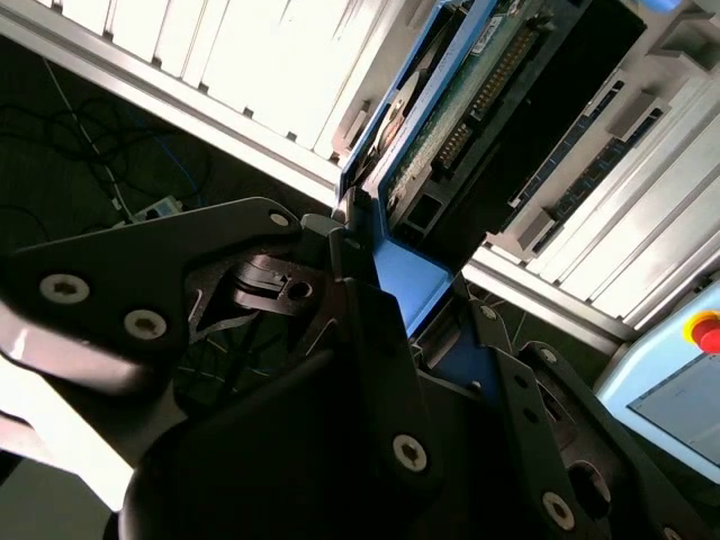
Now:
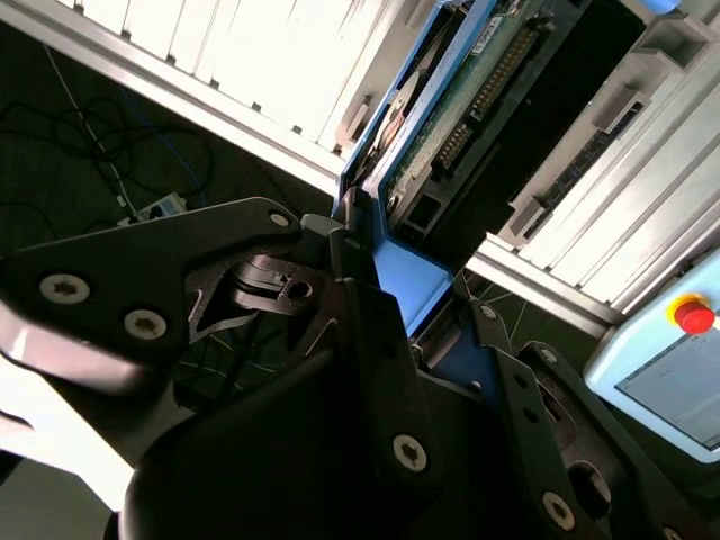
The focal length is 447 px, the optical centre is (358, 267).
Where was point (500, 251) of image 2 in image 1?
[506, 264]
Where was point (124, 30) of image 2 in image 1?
[106, 31]
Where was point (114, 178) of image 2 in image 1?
[109, 181]
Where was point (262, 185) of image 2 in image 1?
[261, 187]
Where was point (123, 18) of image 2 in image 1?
[104, 18]
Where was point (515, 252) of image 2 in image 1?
[523, 265]
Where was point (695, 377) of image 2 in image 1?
[712, 397]
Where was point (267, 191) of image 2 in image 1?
[266, 192]
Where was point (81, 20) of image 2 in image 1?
[61, 21]
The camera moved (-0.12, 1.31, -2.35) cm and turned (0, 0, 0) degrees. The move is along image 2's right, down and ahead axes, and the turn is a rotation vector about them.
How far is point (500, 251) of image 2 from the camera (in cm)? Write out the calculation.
Match in image 1: (506, 264)
Lens distortion: small
Without the rotation = (506, 264) rotated by (0, 0, 0) degrees = (506, 264)
Disparity in y = 264 - 251 = 13 px
Pixels from centre = 264 - 267 = -3 px
Depth = (focal length * move down - pixels from centre * move ahead) / disparity = (447 * 1.31 - (-3) * (-2.35)) / 13 = (585.57 - 7.05) / 13 = 578.52 / 13 = 44.5 cm
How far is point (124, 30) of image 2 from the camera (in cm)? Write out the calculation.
Match in image 1: (106, 31)
Lens distortion: small
Without the rotation = (106, 31) rotated by (0, 0, 0) degrees = (106, 31)
Disparity in x = 106 - 124 = -18 px
Pixels from centre = 106 - 358 = -252 px
Depth = (focal length * move right - pixels from centre * move ahead) / disparity = (447 * (-0.12) - (-252) * (-2.35)) / (-18) = (-53.64 - 592.2) / (-18) = -645.84 / (-18) = 35.9 cm
